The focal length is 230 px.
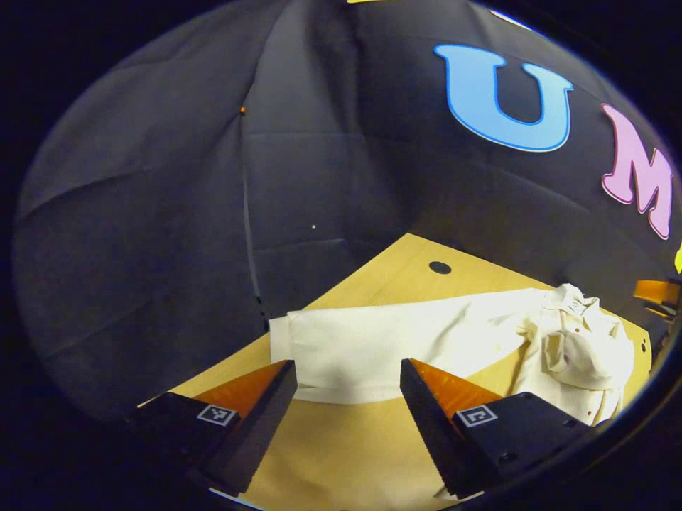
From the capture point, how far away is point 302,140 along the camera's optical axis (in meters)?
0.54

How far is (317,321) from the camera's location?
314 millimetres

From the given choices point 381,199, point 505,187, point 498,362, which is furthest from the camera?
point 381,199

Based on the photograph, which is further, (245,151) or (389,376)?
(245,151)

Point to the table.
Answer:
(337, 440)

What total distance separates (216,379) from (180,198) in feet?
1.51

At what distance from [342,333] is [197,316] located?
510 mm

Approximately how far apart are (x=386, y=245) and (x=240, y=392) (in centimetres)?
62.5

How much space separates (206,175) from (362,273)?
1.539 feet

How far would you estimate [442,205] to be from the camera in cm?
51.3

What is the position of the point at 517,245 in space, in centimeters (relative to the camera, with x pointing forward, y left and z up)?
(42.9, -42.6, 3.2)

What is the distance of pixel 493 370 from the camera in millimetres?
240

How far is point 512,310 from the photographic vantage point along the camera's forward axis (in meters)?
0.33

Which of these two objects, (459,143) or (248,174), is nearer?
(459,143)

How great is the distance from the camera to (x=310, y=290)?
30.31 inches

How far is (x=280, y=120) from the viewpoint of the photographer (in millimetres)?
489

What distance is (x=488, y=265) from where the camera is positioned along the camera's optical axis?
49.8 centimetres

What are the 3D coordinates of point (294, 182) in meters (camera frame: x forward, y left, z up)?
(0.593, 0.130, 0.232)
